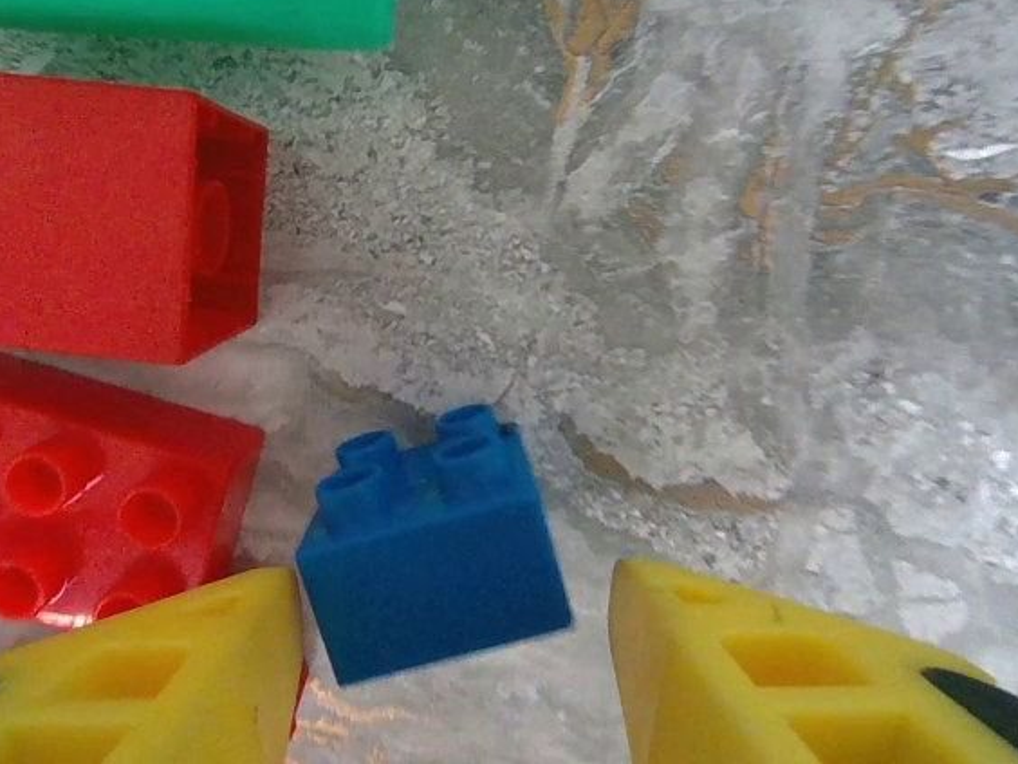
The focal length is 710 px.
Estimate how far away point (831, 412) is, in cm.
11.6
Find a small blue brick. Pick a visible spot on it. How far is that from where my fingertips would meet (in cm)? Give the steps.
Where the fingertips would meet: at (458, 598), depth ≈ 9.3 cm
Small blue brick: at (434, 549), depth ≈ 8.6 cm
Ahead = object depth - fingertip depth = 8.6 - 9.3 = -0.7 cm
Right of the fingertips ≈ -0.3 cm
Down from the fingertips ≈ -0.9 cm
Straight-line distance = √(ahead² + right² + down²) = √((-0.7)² + (-0.3)² + (-0.9)²) = 1.2 cm
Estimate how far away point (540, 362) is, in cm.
11.5
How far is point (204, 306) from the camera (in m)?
0.100
